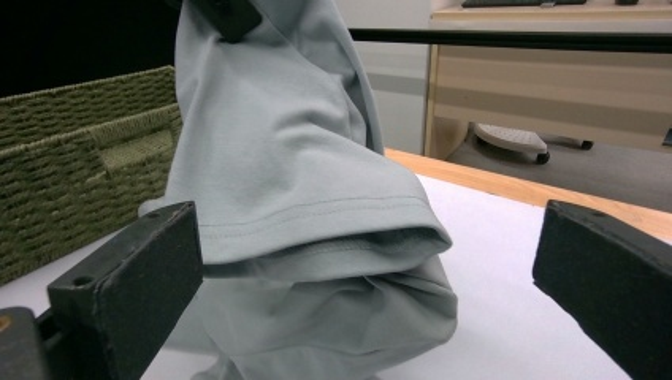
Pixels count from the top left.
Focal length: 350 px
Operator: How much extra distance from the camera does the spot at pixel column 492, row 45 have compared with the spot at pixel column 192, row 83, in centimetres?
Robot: 79.8
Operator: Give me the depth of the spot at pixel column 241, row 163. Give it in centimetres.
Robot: 16.4
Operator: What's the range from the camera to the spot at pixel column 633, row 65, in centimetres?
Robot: 106.6
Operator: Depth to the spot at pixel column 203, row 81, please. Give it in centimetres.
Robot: 18.6
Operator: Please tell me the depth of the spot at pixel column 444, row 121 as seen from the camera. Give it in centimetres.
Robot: 168.9
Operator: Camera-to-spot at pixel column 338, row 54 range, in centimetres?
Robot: 20.5
